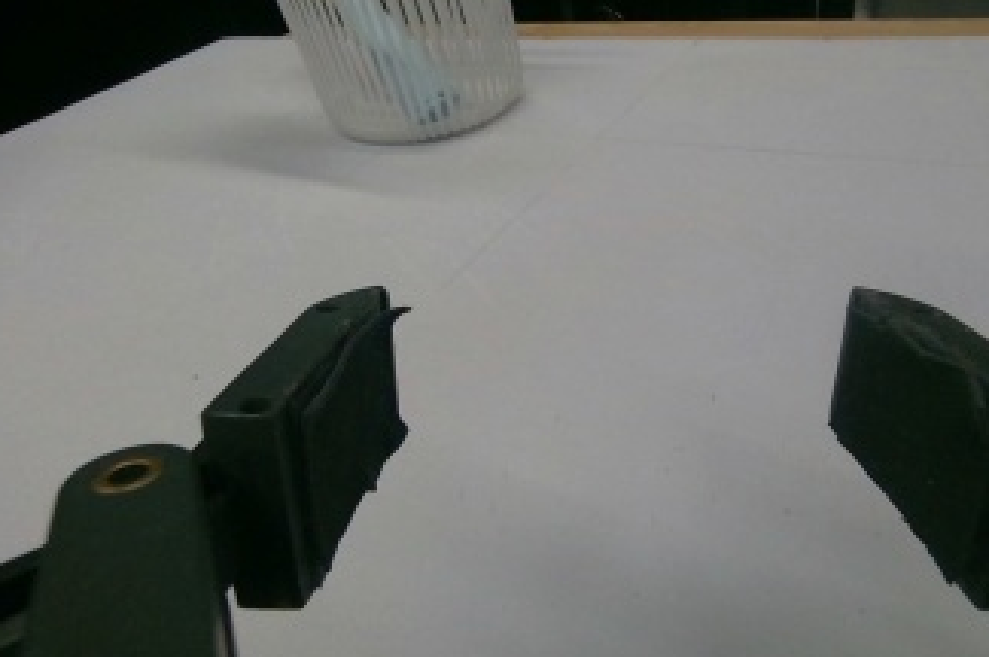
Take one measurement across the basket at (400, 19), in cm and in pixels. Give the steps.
True span ~ 11.7 cm
Edges: (305, 61), (511, 20)
Span in pixels = sqrt((511 - 305)**2 + (61 - 20)**2) = 210 px
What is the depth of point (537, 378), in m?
0.208
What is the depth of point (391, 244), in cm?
28.6
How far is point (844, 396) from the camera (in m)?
0.095
